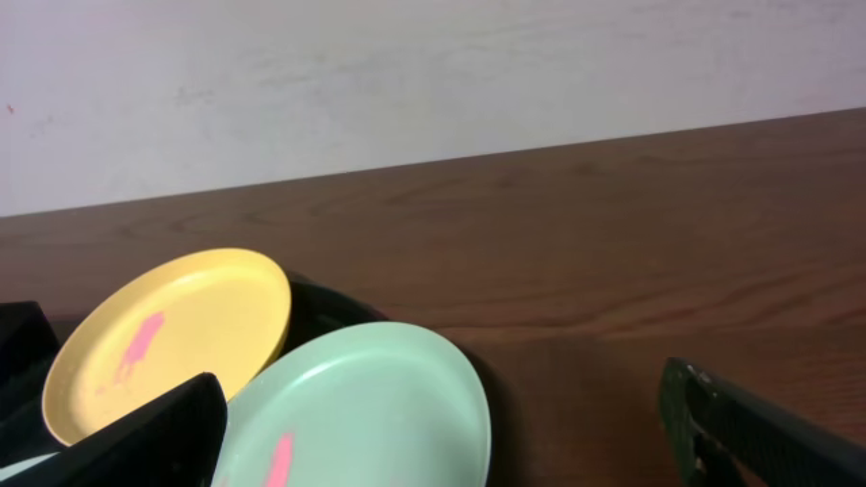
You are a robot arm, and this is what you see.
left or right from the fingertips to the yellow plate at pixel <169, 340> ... left
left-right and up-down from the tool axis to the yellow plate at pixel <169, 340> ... left: 22 cm / down: 16 cm
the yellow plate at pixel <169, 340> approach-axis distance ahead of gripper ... 23 cm
